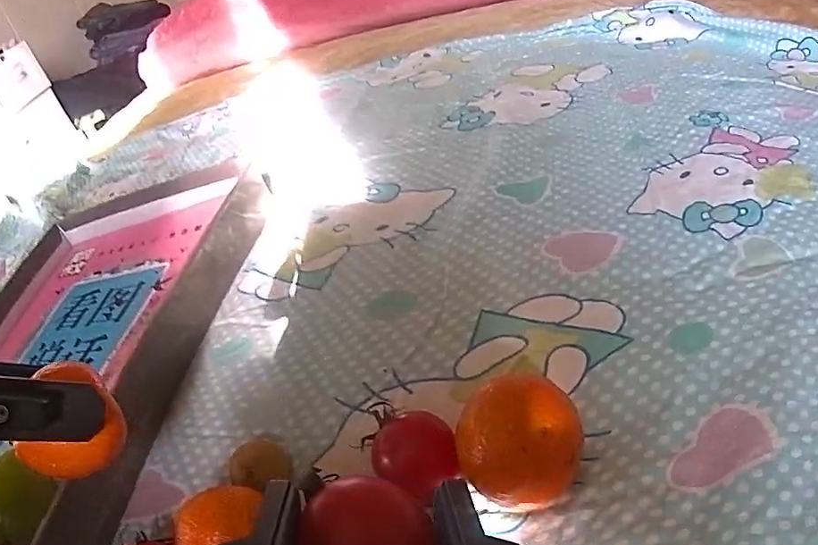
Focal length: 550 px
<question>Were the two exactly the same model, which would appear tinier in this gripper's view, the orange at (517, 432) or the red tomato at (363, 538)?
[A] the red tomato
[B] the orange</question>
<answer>B</answer>
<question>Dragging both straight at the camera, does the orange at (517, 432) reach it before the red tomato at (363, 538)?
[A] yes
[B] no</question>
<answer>B</answer>
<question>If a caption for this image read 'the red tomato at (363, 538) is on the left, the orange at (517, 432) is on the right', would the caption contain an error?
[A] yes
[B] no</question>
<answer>B</answer>
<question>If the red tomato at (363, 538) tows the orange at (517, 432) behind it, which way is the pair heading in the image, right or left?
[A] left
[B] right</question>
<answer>A</answer>
